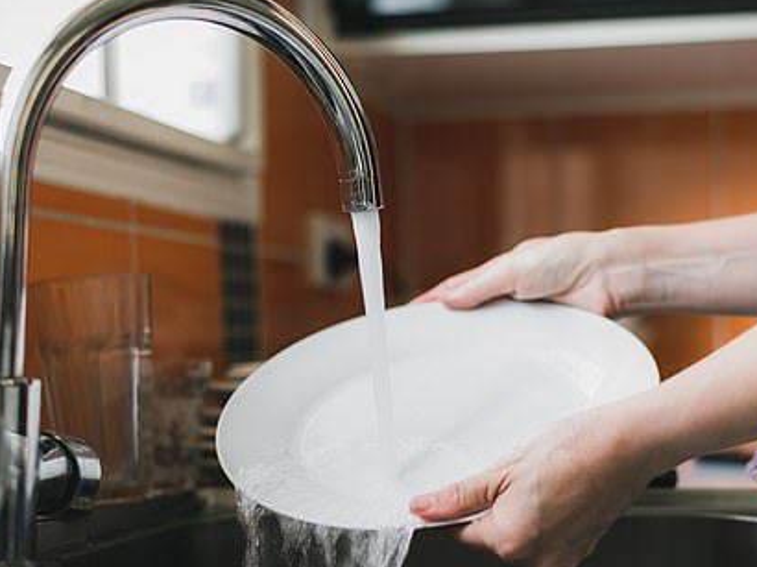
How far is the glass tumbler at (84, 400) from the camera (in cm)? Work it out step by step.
Endpoints: (88, 275), (101, 498)
True size ≈ 16.5 cm
Size in the image = sqrt((101 - 88)^2 + (498 - 275)^2) = 223 px
Focal length ≈ 1310 px
Distance = focal length * true size / size in the image = 1310 * 16.5 / 223 = 96.9 cm
